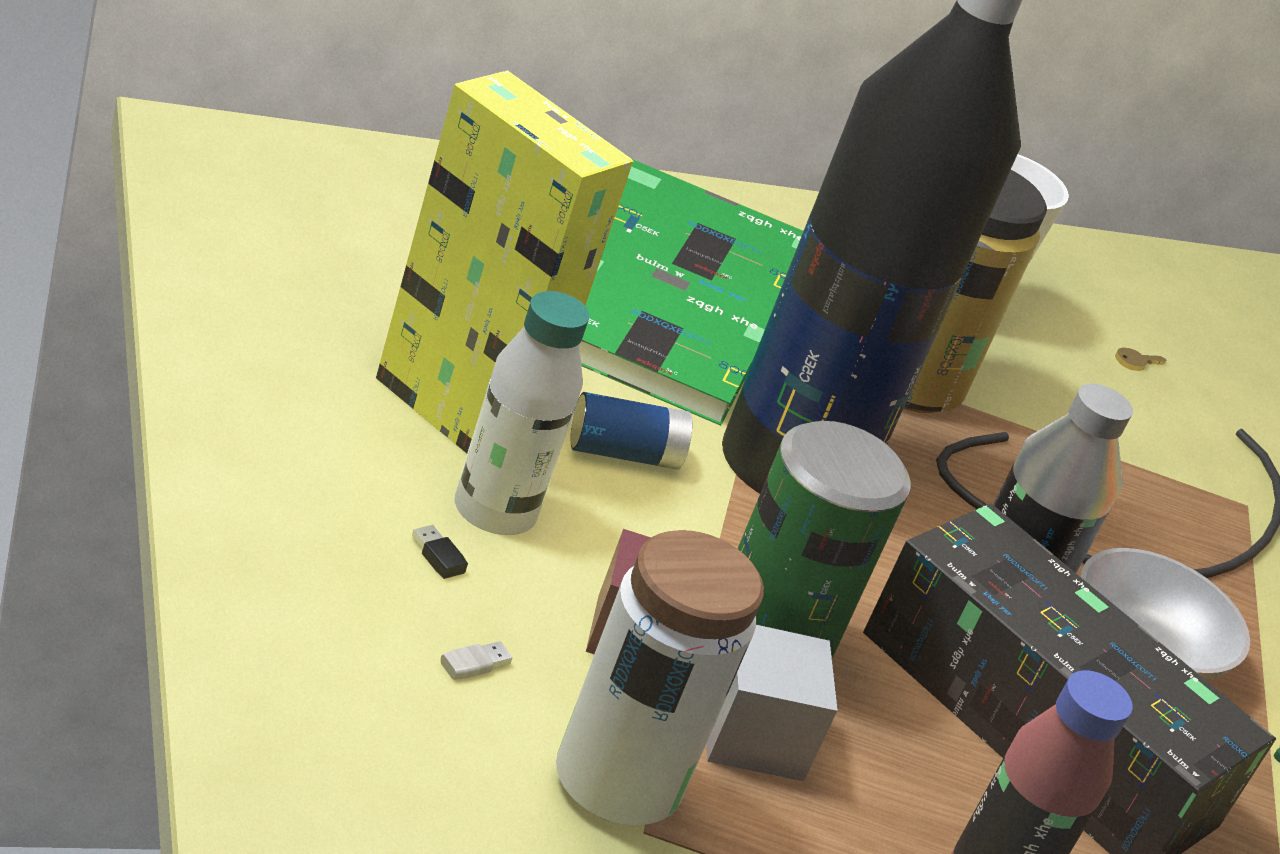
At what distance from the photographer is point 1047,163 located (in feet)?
5.509

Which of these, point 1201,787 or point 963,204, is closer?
point 1201,787

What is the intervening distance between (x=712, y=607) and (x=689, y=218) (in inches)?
21.13

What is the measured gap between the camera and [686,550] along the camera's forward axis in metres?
0.926

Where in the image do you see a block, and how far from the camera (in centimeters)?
(776,706), 100.1 centimeters

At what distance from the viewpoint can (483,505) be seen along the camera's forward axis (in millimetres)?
1104

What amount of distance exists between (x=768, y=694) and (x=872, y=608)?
6.66 inches

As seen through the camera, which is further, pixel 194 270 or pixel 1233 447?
pixel 1233 447

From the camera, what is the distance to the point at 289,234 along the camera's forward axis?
127.7cm

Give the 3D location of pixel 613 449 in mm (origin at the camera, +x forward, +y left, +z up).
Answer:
(1177, 14, -12)

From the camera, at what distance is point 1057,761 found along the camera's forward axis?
936 millimetres

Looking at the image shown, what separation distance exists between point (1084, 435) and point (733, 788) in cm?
26.7

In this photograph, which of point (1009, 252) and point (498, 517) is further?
point (1009, 252)

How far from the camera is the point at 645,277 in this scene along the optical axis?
4.333 feet

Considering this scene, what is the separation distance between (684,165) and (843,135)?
497 millimetres

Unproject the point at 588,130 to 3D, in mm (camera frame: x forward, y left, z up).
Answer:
(1082, 26, 149)

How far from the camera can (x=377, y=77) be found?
1.500 m

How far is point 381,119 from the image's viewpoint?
1.522m

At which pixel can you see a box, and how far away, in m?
(495,242), 1.096 m
